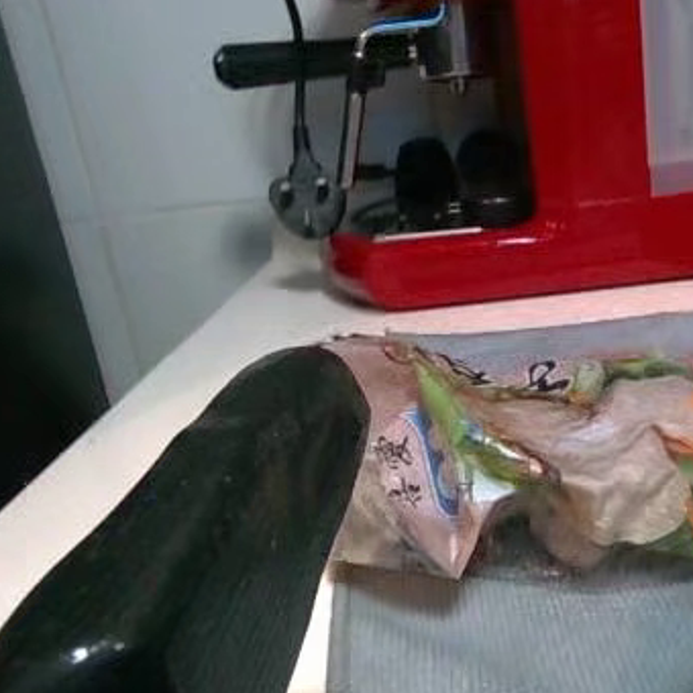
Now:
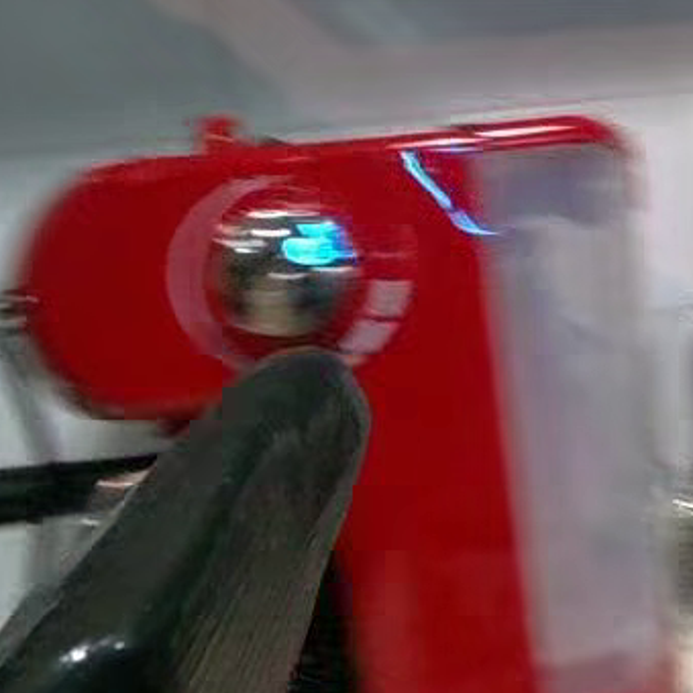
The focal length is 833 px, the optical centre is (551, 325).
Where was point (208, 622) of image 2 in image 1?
on the gripper
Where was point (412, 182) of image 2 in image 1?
out of view
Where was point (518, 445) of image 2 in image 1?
[643, 6]
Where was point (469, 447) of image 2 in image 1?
[610, 4]
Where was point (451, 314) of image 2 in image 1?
out of view
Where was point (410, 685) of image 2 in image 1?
[564, 171]
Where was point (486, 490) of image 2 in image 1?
[620, 37]
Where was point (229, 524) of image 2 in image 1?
on the gripper
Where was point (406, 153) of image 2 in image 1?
out of view
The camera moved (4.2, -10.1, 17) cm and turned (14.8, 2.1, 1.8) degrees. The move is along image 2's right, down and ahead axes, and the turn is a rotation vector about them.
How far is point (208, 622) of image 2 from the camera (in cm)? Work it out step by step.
Match in image 1: it moves with the camera, so can't triangulate
Estimated depth ~ 6.0 cm
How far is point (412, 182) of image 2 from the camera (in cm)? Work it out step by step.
Match in image 1: out of view, so can't triangulate
Estimated depth ~ 30.5 cm
